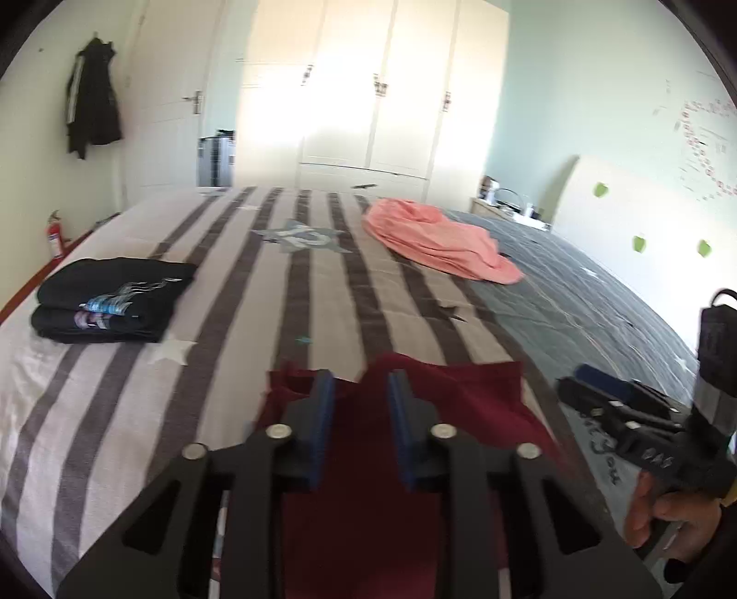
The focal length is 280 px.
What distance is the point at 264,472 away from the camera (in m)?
0.057

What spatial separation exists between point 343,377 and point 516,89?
252.4 centimetres

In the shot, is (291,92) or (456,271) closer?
(456,271)

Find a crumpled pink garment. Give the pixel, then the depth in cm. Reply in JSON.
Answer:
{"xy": [438, 240], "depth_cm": 60.9}

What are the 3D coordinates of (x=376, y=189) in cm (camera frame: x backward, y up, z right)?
(-162.3, 67.9, 9.2)

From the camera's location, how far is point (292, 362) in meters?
0.298

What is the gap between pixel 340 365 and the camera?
0.308 metres

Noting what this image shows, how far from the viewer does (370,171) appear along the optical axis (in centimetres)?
155.7

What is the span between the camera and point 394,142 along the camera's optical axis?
4.841 ft

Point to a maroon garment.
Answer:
(461,392)

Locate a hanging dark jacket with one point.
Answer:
(92, 92)

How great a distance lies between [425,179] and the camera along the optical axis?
64.21 inches

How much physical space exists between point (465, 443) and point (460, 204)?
1933 millimetres

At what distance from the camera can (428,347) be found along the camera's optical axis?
1.159 feet

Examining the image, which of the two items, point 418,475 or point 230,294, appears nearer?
point 418,475

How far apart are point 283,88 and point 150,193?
4.869 ft

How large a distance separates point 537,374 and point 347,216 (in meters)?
0.625

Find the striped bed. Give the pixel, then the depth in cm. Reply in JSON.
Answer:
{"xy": [277, 286], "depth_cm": 42.7}

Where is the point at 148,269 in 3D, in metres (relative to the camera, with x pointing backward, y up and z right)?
(-0.336, 0.048, -0.318)

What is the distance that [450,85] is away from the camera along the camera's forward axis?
128.9 cm

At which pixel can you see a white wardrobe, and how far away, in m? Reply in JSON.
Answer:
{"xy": [369, 92], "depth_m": 1.284}

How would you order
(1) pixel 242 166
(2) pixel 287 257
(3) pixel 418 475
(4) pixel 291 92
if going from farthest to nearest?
(1) pixel 242 166, (4) pixel 291 92, (2) pixel 287 257, (3) pixel 418 475
